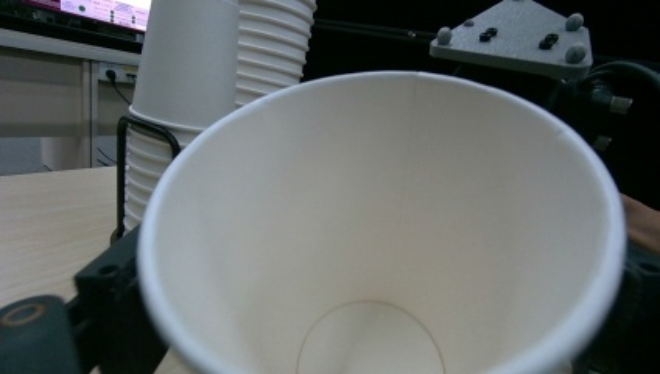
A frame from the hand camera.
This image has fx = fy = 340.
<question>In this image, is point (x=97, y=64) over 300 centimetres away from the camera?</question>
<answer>no</answer>
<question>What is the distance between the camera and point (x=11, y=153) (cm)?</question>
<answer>roughly 130.3 centimetres</answer>
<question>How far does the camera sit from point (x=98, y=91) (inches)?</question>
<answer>roughly 52.6 inches</answer>
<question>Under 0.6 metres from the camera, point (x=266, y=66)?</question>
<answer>yes</answer>
